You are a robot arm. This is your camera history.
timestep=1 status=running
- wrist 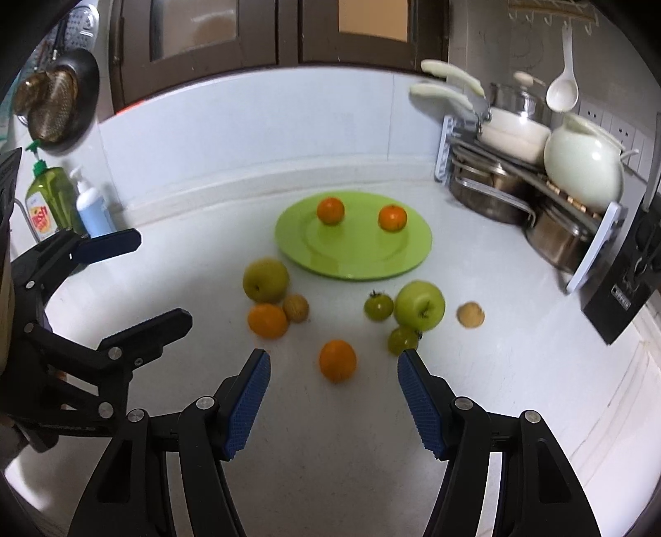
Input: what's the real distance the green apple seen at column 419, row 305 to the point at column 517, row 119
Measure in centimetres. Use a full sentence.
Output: The actual distance between the green apple seen at column 419, row 305 and the point at column 517, row 119 is close to 40 centimetres.
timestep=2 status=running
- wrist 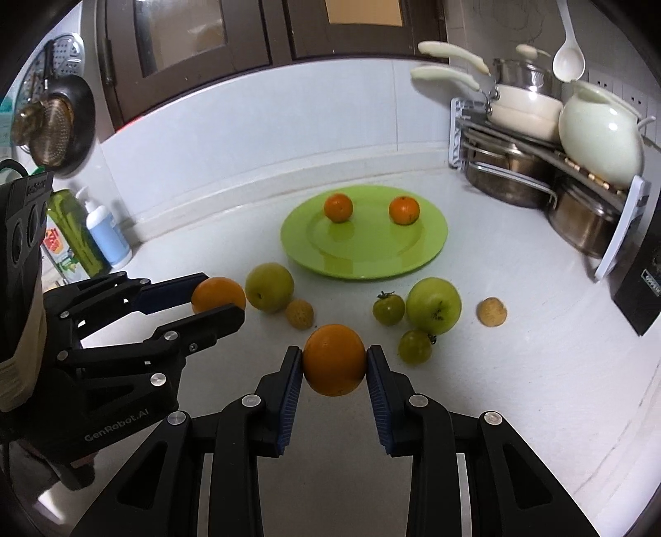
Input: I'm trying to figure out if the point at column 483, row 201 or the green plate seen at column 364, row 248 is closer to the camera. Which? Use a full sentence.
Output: Checking the point at column 483, row 201 against the green plate seen at column 364, row 248, the one with less depth is the green plate seen at column 364, row 248.
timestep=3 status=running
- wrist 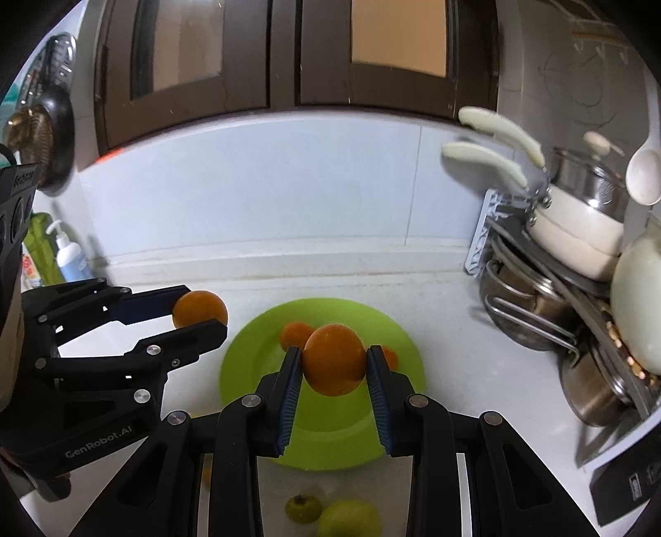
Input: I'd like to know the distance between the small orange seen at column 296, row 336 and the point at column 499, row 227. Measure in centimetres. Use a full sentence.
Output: Taking depth into account, the small orange seen at column 296, row 336 and the point at column 499, row 227 are 32 centimetres apart.
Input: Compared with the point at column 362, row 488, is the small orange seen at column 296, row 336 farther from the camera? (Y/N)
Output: Y
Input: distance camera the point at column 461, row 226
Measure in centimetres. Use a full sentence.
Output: The camera is separated from the point at column 461, row 226 by 40 centimetres.
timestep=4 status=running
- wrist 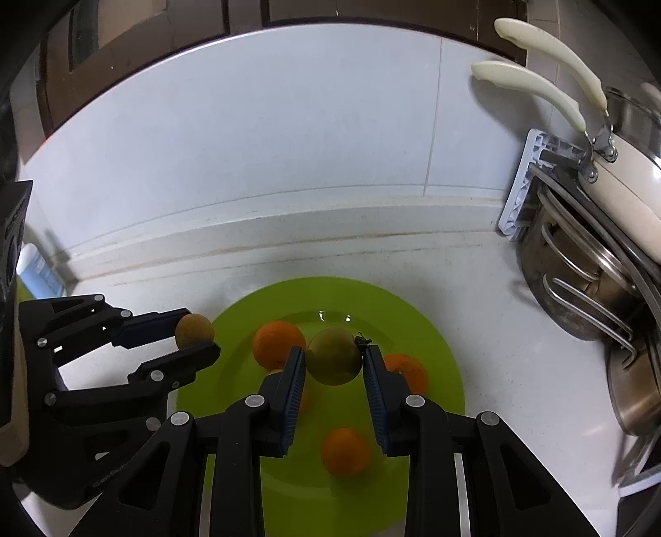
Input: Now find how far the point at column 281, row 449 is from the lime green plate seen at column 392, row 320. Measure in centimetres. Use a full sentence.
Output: The actual distance between the lime green plate seen at column 392, row 320 and the point at column 281, row 449 is close to 16 centimetres.
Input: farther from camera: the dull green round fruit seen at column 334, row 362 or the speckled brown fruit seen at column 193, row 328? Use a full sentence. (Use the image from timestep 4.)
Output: When the dull green round fruit seen at column 334, row 362 and the speckled brown fruit seen at column 193, row 328 are compared by camera distance, the farther is the speckled brown fruit.
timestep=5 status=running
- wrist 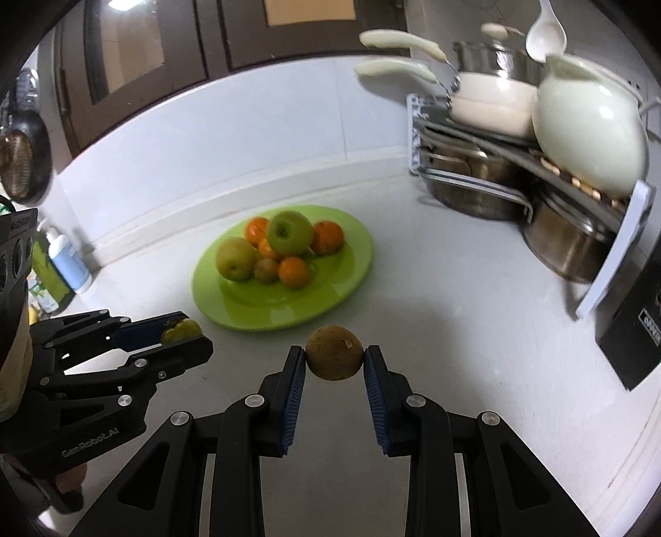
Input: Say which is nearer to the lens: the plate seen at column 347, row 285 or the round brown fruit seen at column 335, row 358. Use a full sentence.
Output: Checking the plate seen at column 347, row 285 against the round brown fruit seen at column 335, row 358, the one with less depth is the round brown fruit.
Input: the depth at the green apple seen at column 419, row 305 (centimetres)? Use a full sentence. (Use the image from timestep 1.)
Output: The green apple seen at column 419, row 305 lies at roughly 22 centimetres from the camera.
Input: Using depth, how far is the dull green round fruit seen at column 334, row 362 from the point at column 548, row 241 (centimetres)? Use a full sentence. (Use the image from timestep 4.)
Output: The dull green round fruit seen at column 334, row 362 and the point at column 548, row 241 sit about 21 centimetres from each other.
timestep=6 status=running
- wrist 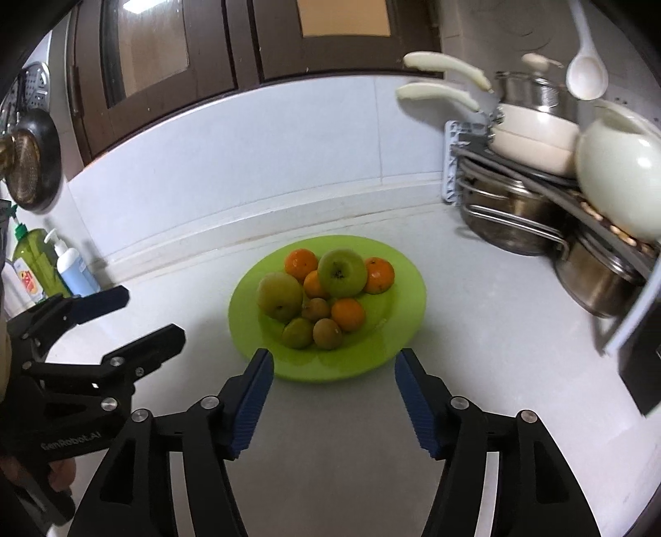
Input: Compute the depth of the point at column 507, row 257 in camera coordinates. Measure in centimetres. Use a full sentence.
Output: Along the camera's viewing axis, the point at column 507, row 257 is 31 centimetres out.
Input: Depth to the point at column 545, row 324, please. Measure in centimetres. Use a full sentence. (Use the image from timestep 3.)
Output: Along the camera's viewing axis, the point at column 545, row 324 is 24 centimetres out.
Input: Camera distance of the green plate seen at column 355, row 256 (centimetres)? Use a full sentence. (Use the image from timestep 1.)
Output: The camera is separated from the green plate seen at column 355, row 256 by 32 centimetres.
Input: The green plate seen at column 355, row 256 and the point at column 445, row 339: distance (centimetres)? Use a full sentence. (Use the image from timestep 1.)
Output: The straight-line distance between the green plate seen at column 355, row 256 and the point at column 445, row 339 is 15 centimetres.
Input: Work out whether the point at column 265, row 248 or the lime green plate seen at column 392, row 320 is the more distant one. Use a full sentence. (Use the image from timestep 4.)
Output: Of the point at column 265, row 248 and the lime green plate seen at column 392, row 320, the more distant from the viewpoint is the point at column 265, row 248.
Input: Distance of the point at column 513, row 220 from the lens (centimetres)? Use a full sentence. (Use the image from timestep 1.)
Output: Seen from the camera, the point at column 513, row 220 lies at a depth of 41 centimetres.
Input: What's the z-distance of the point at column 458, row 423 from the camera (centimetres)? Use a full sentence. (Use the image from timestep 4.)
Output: Along the camera's viewing axis, the point at column 458, row 423 is 7 centimetres out.
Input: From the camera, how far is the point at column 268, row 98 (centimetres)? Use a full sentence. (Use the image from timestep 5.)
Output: The distance between the lens and the point at column 268, row 98 is 32 centimetres.
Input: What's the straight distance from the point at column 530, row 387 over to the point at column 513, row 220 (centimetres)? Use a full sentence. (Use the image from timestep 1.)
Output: The distance separating the point at column 530, row 387 and the point at column 513, row 220 is roughly 36 centimetres.
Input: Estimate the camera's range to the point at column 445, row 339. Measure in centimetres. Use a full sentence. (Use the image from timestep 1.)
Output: Measured from the camera, the point at column 445, row 339 is 24 centimetres away.
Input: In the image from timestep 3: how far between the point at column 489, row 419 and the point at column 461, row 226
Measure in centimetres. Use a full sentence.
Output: The direct distance between the point at column 489, row 419 and the point at column 461, row 226 works out to 40 centimetres.
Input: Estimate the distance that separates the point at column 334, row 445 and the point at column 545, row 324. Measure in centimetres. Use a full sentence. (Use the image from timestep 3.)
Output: Between the point at column 334, row 445 and the point at column 545, row 324, the distance is 28 centimetres.
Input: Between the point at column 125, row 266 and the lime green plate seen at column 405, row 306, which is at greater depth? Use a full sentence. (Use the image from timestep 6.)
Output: Of the point at column 125, row 266 and the lime green plate seen at column 405, row 306, the more remote from the camera is the point at column 125, row 266.
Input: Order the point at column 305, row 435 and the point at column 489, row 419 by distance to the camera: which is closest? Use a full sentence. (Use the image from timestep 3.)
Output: Between the point at column 305, row 435 and the point at column 489, row 419, the one more in the foreground is the point at column 489, row 419.
